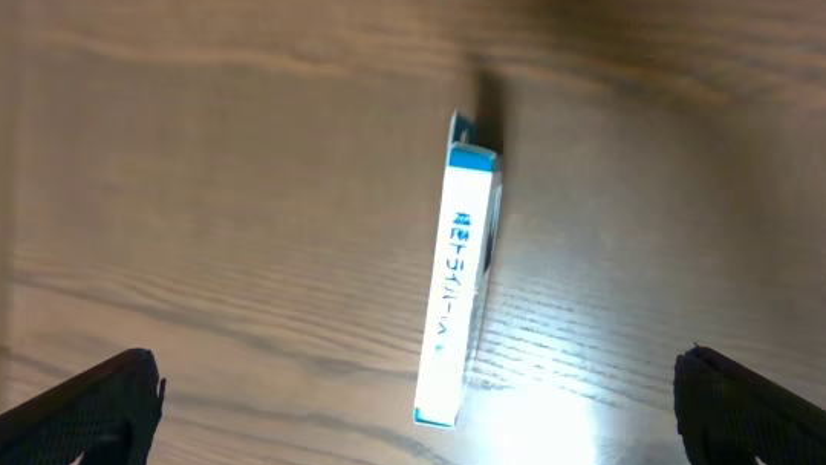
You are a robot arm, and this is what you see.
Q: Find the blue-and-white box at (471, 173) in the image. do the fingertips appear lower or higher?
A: lower
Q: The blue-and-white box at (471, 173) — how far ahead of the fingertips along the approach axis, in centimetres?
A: 13.8 cm
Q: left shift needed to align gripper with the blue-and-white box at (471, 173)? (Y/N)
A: N
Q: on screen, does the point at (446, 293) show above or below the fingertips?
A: above
